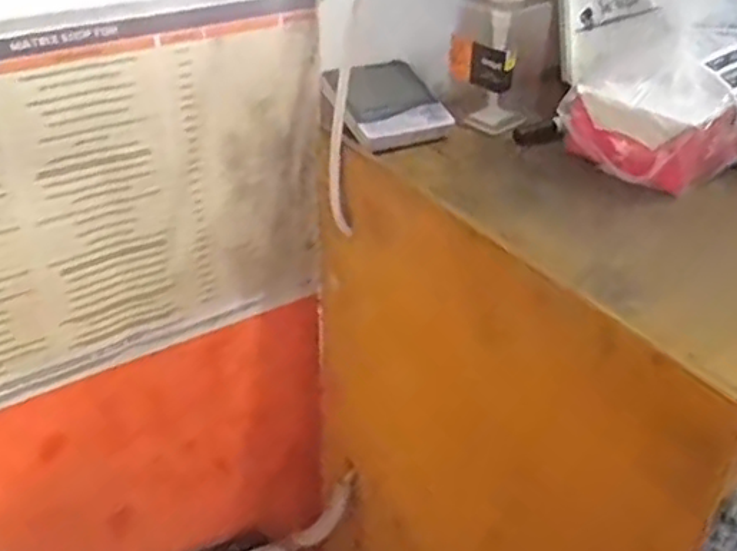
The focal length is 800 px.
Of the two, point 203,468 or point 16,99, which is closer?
point 16,99

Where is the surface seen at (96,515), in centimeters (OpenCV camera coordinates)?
(-29.4, 25.9, 87.2)

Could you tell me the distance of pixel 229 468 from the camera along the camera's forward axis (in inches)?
38.18

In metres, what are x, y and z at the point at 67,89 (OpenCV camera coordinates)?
(-0.239, -0.148, 0.628)

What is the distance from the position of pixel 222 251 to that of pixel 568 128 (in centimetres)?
34.9

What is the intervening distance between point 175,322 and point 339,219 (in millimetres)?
199

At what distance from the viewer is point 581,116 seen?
694 millimetres

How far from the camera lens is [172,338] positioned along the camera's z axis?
80.9 centimetres

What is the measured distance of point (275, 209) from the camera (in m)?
0.796

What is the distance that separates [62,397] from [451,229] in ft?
1.393

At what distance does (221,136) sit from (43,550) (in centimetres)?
47.4

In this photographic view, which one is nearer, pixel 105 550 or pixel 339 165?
pixel 339 165

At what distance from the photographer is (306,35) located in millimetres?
726

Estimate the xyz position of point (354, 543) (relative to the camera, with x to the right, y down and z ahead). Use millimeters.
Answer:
(-17, 313, 946)

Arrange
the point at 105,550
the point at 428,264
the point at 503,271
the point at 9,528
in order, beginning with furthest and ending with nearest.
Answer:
the point at 105,550 > the point at 9,528 > the point at 428,264 > the point at 503,271

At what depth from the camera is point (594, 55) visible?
0.768m

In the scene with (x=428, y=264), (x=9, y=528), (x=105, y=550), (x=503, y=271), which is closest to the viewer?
(x=503, y=271)

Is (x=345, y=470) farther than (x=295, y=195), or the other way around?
(x=345, y=470)

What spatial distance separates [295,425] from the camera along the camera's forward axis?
0.985 meters

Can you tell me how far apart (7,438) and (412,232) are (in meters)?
0.436

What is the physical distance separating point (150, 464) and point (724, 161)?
0.661m

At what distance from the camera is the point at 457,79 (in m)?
0.759

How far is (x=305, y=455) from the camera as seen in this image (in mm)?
1014
